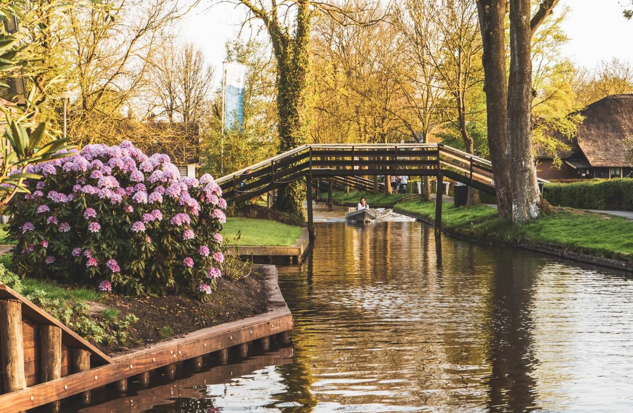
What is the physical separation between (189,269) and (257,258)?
368 inches

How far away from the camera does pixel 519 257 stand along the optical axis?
840 inches

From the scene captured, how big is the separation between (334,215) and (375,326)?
111 feet

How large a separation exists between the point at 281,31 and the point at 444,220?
36.1ft

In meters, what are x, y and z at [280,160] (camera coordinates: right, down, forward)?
(-1.42, -1.80, 29.53)

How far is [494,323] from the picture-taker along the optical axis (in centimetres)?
1163

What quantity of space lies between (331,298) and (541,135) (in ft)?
107

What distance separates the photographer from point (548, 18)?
41000mm

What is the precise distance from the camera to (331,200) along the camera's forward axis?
5922cm

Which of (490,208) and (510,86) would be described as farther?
(490,208)

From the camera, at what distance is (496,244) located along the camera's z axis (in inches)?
1005

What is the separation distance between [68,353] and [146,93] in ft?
69.0

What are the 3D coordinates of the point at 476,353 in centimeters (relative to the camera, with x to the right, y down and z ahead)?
(204, 189, 959)

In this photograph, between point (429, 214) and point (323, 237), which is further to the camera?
point (429, 214)

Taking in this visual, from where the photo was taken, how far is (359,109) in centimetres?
4866

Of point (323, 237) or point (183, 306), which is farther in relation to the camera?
point (323, 237)

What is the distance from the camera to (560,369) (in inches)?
345

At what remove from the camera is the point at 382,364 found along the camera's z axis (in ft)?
29.8

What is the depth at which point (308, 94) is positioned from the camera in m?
32.8

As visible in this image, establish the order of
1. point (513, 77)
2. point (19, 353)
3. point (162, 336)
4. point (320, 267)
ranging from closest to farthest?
point (19, 353)
point (162, 336)
point (320, 267)
point (513, 77)

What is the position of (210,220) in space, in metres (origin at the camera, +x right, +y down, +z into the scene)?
(-1.56, 0.20, 11.05)

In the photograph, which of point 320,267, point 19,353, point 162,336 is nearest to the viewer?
point 19,353

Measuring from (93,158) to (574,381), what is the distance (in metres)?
6.91
